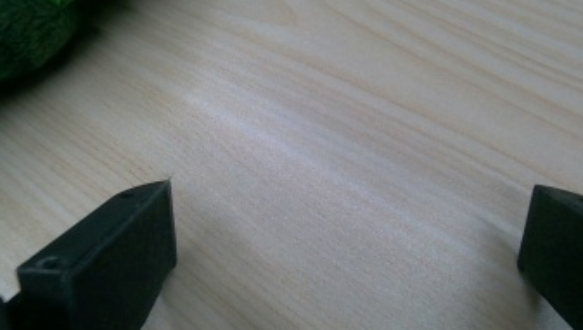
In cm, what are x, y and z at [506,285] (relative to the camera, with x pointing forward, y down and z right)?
(9.3, 3.1, 5.5)

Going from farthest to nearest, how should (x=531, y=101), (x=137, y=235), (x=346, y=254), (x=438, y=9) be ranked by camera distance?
(x=438, y=9) > (x=531, y=101) > (x=346, y=254) > (x=137, y=235)

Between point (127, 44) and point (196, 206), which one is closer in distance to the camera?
point (196, 206)

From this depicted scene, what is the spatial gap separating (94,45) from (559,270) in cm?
15.4

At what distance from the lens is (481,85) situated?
12.3 cm

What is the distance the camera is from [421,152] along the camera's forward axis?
0.112 meters

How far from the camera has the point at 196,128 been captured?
0.392ft

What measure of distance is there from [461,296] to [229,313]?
0.058 metres

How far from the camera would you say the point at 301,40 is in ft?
0.445

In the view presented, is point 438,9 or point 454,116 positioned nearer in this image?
point 454,116

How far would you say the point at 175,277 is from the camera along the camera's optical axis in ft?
0.322

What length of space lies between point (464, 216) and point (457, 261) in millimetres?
13

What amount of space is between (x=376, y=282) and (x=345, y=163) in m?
0.035

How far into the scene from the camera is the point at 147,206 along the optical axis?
73 millimetres

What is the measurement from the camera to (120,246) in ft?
0.209

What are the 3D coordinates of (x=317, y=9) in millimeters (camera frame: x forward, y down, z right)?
(143, -59, 10)

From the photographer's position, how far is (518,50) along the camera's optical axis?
5.12 inches

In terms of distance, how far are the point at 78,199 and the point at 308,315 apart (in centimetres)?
7.3

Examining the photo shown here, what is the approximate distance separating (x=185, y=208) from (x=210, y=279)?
0.022 m

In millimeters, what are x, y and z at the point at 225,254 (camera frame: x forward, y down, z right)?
(100, 24, -17)

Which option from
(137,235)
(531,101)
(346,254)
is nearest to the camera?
(137,235)

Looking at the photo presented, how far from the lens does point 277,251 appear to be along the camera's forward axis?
0.100 metres

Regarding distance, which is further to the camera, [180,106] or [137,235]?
[180,106]
